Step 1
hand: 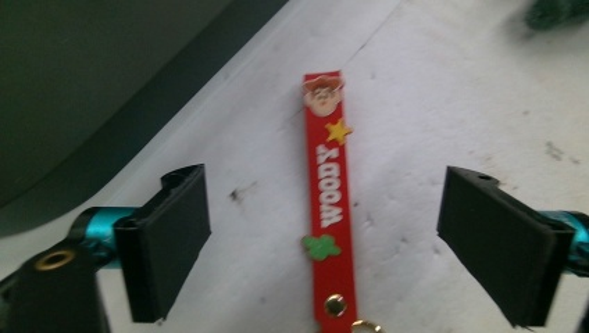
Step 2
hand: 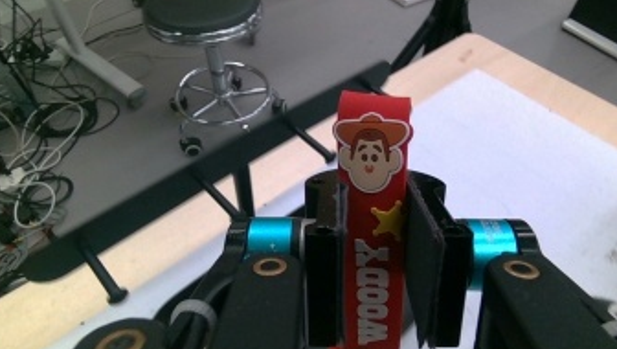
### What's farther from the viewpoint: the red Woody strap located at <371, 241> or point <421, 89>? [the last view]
point <421, 89>

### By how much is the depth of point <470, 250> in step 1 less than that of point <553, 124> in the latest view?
43.9 cm

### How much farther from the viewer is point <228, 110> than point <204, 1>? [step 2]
31.7 cm

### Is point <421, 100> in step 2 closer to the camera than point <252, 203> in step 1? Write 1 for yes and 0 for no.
0

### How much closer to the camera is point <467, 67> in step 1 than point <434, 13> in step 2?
122.7 cm

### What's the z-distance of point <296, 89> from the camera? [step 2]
158.0 cm

